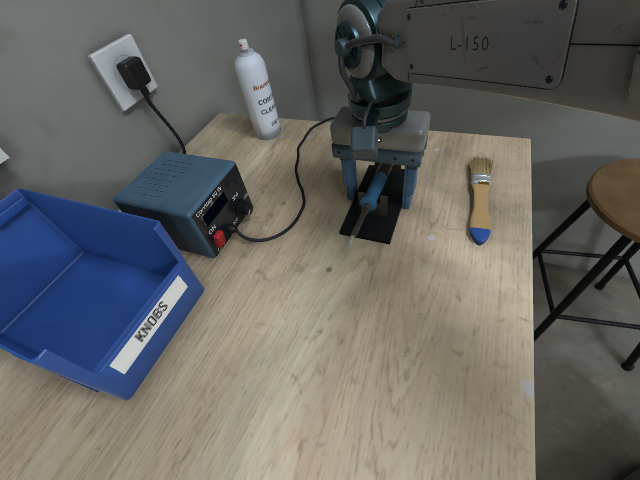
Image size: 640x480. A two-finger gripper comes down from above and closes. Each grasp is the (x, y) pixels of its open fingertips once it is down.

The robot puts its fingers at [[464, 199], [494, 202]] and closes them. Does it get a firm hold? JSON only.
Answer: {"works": true}

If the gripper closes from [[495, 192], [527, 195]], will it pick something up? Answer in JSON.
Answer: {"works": false, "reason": "misses"}

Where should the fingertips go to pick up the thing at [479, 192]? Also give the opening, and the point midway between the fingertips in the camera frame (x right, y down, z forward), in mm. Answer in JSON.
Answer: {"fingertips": [[462, 196], [497, 200]], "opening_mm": 45, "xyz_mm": [222, -58, 452]}

